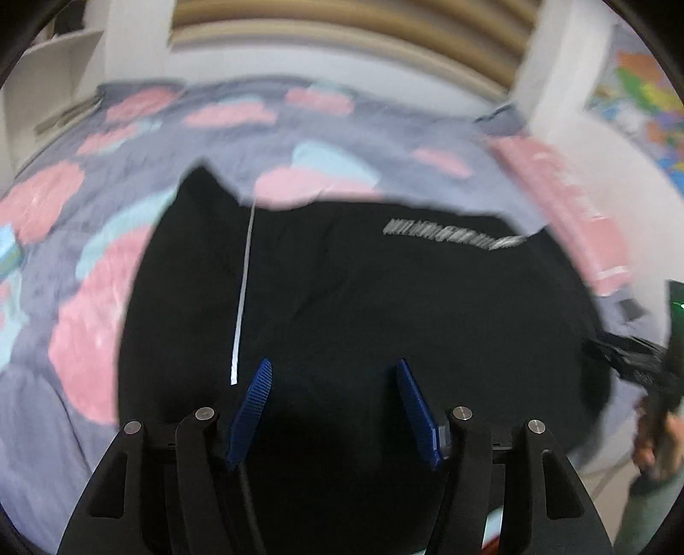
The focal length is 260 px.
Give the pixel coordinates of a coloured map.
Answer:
(646, 106)

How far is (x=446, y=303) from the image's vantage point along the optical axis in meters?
0.17

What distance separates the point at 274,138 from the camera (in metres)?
0.46

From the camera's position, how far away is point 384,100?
78.7 cm

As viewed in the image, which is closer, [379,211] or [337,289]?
[337,289]

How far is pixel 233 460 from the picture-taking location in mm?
61

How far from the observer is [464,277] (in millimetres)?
189

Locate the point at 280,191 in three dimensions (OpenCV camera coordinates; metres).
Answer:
(-0.082, -0.145, 0.357)

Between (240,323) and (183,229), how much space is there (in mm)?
81

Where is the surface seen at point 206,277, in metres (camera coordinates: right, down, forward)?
(-0.081, -0.009, 0.150)

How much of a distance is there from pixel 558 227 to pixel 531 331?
0.64 m

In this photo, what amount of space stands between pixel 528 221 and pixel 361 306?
0.62 m

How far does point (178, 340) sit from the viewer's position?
0.410 ft

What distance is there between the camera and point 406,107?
31.07 inches

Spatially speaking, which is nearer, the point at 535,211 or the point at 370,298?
the point at 370,298

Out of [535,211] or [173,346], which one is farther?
[535,211]

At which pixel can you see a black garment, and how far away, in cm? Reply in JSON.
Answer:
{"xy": [364, 299], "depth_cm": 16.3}

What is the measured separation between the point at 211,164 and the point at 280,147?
138mm

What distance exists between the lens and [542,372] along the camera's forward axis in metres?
0.15
